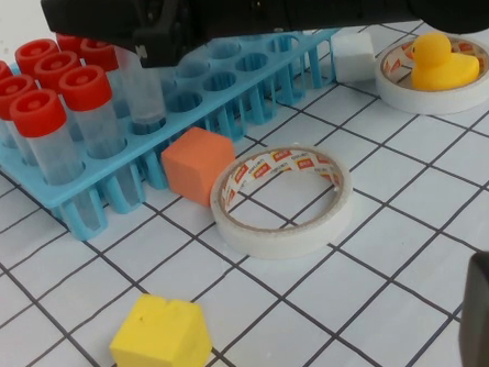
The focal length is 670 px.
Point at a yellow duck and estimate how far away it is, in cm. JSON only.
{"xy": [441, 68], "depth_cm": 50.3}
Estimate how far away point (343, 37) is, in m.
0.560
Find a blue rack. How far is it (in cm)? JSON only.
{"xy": [229, 85], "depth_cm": 49.9}
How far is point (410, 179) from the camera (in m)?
0.444
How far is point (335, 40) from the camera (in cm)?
56.0
